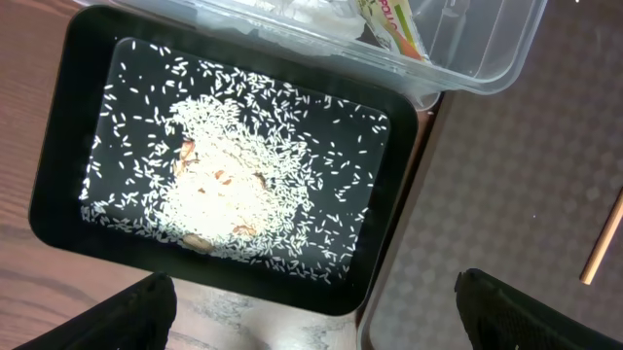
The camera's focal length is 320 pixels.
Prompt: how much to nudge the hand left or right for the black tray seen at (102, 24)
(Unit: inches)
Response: Looks like 6.4 in to the left.

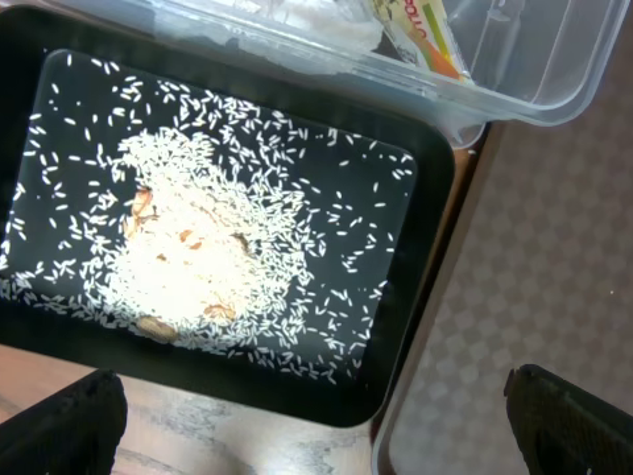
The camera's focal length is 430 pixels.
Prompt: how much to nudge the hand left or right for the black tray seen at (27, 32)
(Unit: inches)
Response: Looks like 6.4 in to the left.

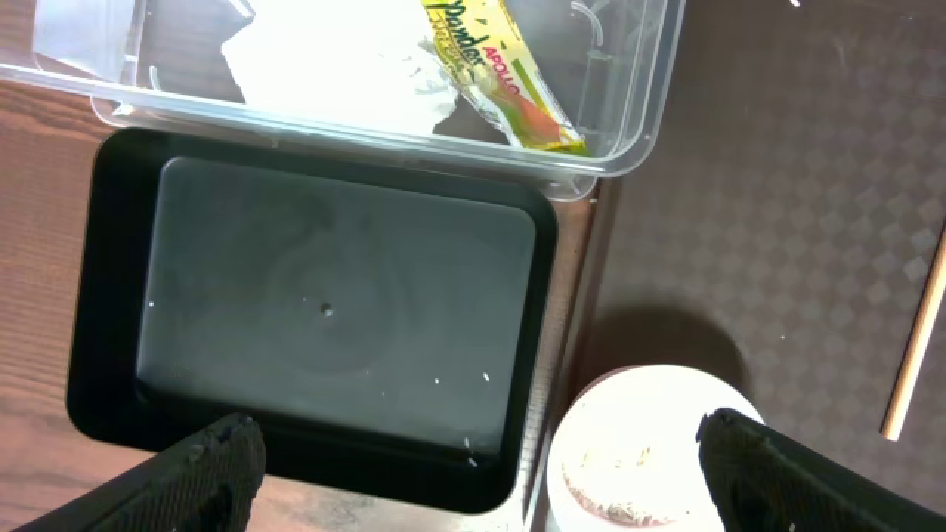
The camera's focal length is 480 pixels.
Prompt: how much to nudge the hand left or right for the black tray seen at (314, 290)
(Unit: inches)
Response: Looks like 4.1 in to the left.

